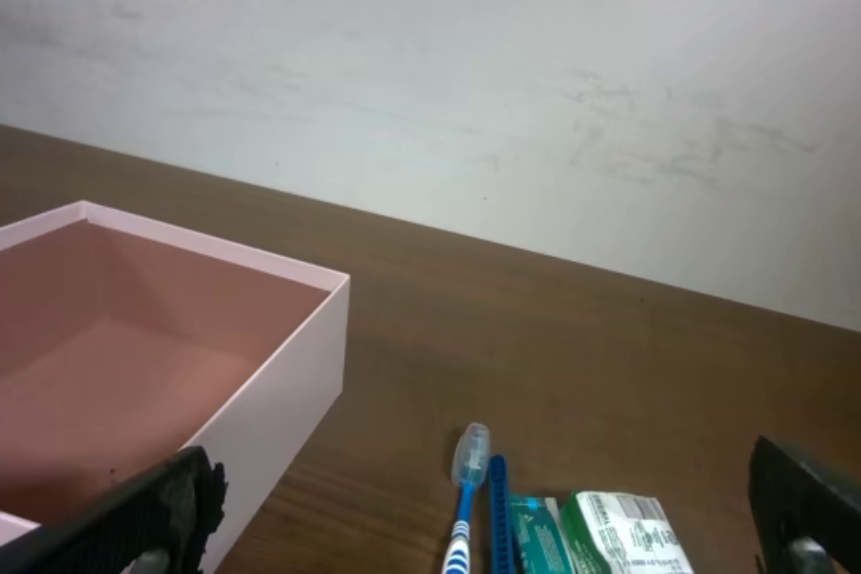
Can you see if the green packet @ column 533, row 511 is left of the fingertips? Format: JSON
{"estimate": false}
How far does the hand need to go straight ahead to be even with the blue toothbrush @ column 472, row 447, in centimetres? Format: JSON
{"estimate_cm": 17.1}
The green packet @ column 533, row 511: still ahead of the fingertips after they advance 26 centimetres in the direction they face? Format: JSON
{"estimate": false}
